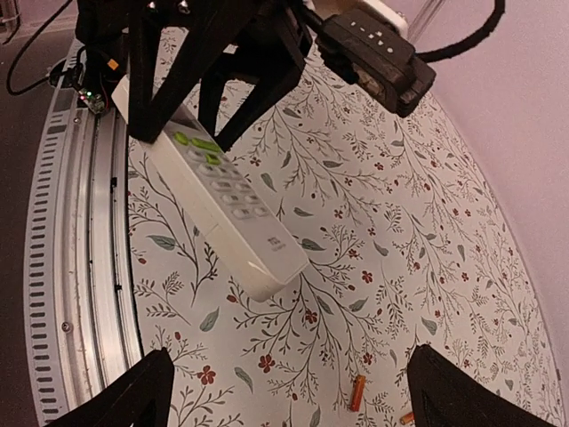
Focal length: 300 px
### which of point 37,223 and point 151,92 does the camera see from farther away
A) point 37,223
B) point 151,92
A) point 37,223

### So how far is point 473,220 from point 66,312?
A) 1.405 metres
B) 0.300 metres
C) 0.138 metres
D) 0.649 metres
D) 0.649 metres

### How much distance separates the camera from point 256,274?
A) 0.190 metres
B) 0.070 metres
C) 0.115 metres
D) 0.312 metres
C) 0.115 metres

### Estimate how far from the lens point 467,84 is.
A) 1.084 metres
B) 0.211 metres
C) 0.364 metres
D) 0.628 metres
D) 0.628 metres

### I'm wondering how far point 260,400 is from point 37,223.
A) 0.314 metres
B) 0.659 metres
A) 0.314 metres

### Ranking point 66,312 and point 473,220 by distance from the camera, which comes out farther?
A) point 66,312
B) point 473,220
B) point 473,220

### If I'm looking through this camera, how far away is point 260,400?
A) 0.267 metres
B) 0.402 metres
A) 0.267 metres

